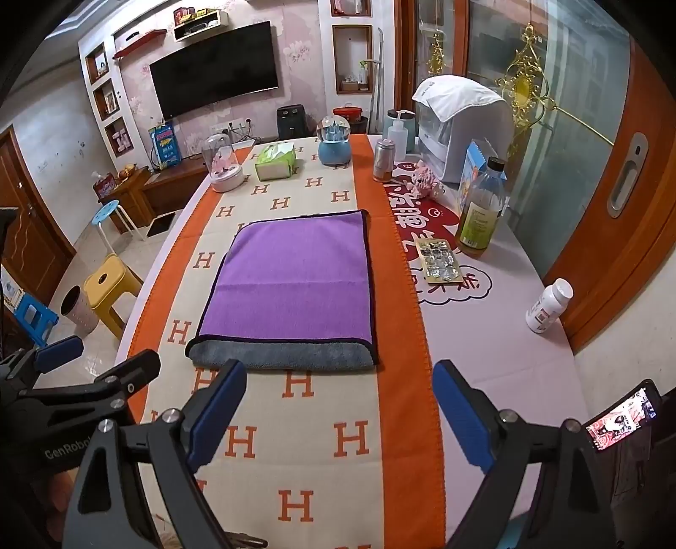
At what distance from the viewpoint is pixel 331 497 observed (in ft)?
0.796

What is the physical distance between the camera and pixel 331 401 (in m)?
0.323

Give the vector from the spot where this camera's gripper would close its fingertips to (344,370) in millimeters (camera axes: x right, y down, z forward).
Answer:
(6, 76, 220)

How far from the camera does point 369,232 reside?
0.519 m

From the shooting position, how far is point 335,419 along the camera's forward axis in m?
0.307

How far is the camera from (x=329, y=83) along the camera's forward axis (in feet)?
5.052

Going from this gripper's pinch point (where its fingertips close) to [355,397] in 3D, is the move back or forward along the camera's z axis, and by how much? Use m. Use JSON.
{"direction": "forward", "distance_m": 0.196}

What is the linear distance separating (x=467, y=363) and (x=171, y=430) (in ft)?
1.241

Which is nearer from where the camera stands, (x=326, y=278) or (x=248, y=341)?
(x=248, y=341)

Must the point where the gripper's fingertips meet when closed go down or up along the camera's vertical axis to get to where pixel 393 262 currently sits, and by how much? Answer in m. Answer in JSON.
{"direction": "up", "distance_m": 0.087}

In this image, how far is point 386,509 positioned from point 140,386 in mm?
300

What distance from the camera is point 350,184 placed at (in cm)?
64.0

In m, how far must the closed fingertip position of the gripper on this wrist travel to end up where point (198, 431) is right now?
0.079

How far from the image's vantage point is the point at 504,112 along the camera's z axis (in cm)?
40.5

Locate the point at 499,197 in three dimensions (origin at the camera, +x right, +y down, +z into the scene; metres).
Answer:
(0.282, -0.163, 0.369)

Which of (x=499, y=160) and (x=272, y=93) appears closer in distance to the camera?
(x=499, y=160)

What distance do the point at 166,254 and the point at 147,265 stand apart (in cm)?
154.7

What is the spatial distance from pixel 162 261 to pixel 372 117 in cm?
191.7

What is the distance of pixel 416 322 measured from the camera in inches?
15.33

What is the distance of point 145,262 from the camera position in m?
1.637

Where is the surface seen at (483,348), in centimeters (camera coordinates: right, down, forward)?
(22.6, 9.2, 35.3)

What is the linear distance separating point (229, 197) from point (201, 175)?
1565 millimetres

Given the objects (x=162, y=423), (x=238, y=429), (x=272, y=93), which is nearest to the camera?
(x=162, y=423)

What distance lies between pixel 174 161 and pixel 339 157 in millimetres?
2152

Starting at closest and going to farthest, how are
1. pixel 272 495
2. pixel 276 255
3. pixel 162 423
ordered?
1. pixel 162 423
2. pixel 272 495
3. pixel 276 255

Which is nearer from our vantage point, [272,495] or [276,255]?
[272,495]

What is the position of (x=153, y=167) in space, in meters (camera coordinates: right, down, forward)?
(-1.870, -1.241, 1.882)
